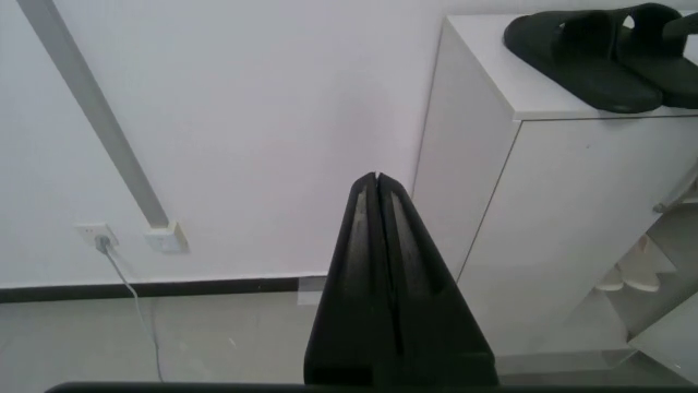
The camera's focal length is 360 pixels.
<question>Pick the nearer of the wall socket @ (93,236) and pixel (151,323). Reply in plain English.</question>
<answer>Pretty sure it's the wall socket @ (93,236).</answer>
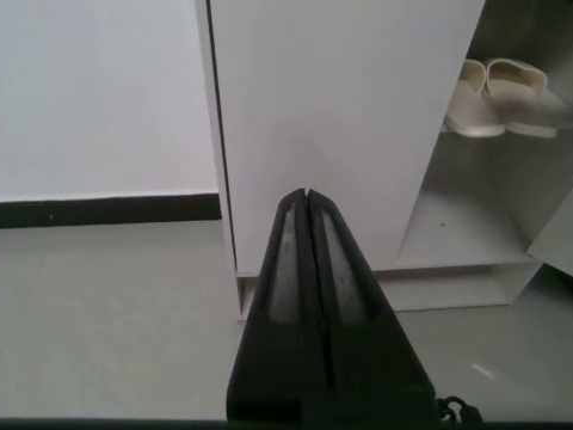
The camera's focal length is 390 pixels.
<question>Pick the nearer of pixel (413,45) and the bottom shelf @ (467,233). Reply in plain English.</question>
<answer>Pretty sure it's pixel (413,45).</answer>
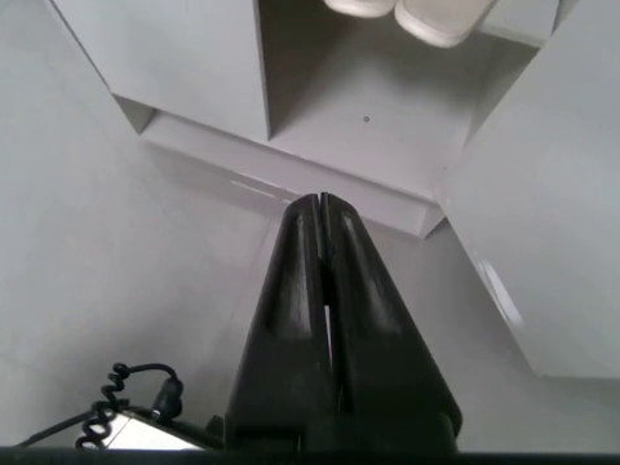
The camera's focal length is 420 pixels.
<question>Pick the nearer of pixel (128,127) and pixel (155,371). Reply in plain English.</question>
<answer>Pretty sure it's pixel (155,371).</answer>
